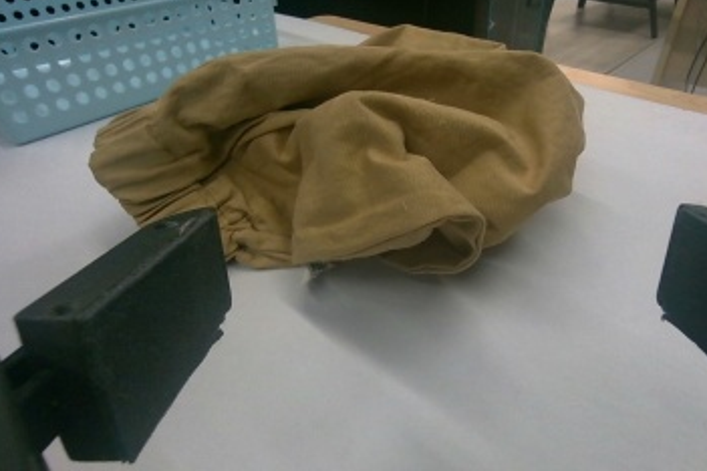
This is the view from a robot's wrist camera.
Prompt: In which direction, right or left, would the basket located at (91,47) travel across the frame if it were brought toward the middle?
Response: Right.

Prompt: Would you need to subtract from the basket located at (91,47)'s x-coordinate to reach the centre's x?
Response: No.

